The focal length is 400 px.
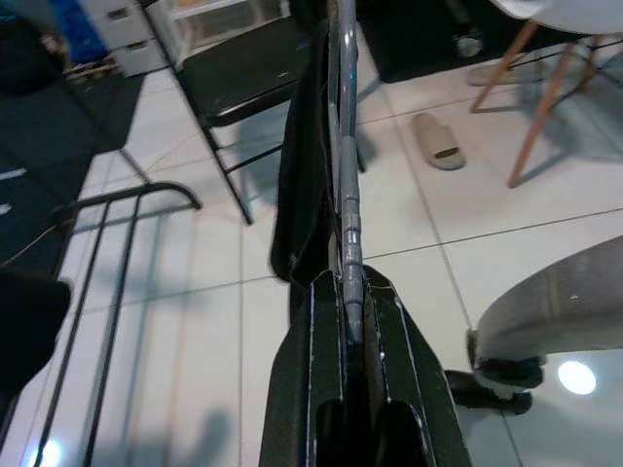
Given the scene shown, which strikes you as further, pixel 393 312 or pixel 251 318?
pixel 251 318

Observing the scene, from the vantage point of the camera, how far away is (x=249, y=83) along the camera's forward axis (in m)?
0.970

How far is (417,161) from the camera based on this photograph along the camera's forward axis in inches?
48.72

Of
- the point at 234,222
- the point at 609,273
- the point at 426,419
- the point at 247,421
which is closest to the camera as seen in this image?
the point at 426,419

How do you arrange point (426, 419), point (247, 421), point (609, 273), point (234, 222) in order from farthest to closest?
point (234, 222)
point (247, 421)
point (609, 273)
point (426, 419)

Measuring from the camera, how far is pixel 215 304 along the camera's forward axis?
3.292 feet

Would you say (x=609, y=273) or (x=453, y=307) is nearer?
(x=609, y=273)

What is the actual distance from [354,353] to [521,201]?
114.6 cm

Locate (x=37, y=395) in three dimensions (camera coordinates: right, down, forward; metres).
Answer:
(-0.689, 0.409, 0.963)

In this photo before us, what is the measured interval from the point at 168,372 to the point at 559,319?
2.760 ft

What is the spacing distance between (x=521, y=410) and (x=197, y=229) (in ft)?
3.036

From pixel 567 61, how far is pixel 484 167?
0.362 metres

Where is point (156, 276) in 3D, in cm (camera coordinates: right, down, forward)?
(-44.1, 12.6, 108.6)

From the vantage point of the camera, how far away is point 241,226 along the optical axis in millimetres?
1140

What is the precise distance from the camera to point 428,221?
1.092 metres

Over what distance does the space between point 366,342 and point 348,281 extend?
1.5 cm

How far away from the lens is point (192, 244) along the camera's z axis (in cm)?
112.7

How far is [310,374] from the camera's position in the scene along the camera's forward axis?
0.068m

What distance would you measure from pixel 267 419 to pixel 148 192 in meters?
1.167

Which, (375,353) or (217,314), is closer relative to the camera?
(375,353)

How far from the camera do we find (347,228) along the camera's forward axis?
0.096 meters

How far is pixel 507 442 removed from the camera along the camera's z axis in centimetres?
74.5

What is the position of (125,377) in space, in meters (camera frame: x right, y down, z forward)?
(-0.459, 0.356, 0.941)
